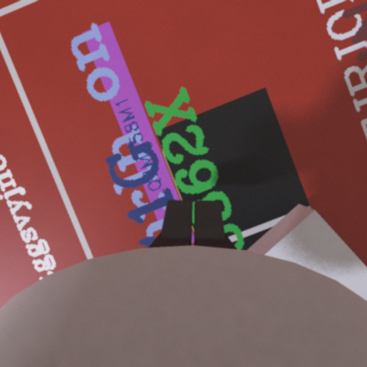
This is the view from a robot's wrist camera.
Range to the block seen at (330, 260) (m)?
Roughly 0.106 m.
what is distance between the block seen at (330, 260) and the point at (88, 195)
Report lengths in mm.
Roughly 96 mm.
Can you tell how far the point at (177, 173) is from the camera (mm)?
Roughly 125 mm.
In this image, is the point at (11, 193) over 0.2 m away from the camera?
No.
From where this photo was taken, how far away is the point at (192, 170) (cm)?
Roughly 12.4 cm.
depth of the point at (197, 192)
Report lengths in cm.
Roughly 12.5 cm.
